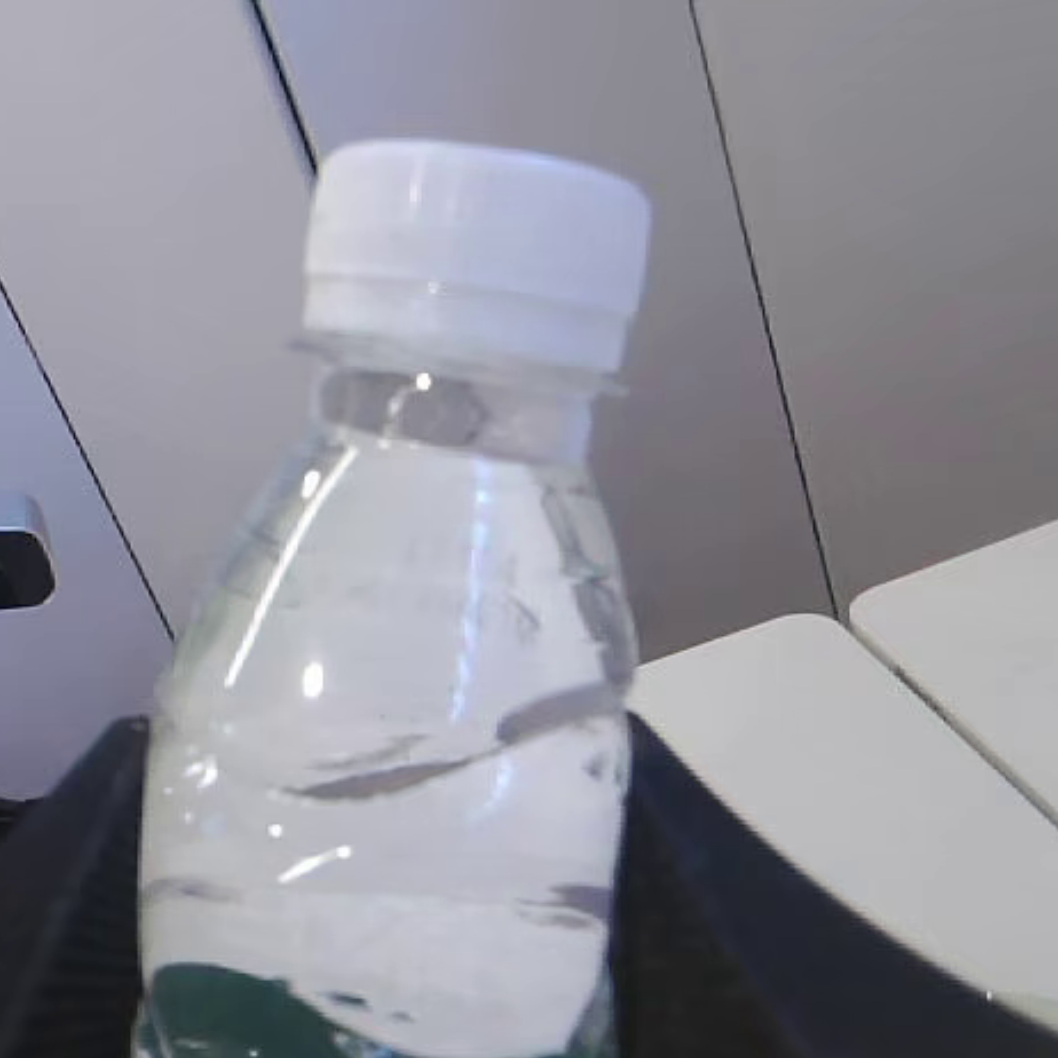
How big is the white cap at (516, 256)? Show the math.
Real size ≈ 3.1 cm
Edge pixels: (310, 232), (642, 271)
Size in the image = √((642 − 310)² + (271 − 232)²) = 334 px
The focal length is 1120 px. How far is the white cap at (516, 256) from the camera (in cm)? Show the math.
Distance from the camera = focal length × real size / size in the image = 1120 × 3.1 / 334 = 10.4 cm
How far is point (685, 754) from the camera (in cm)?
68.1
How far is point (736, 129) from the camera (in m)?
1.221
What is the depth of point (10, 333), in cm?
129.0
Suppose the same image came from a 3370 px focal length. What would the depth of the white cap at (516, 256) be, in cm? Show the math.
Distance from the camera = focal length × real size / size in the image = 3370 × 3.1 / 334 = 31.3 cm
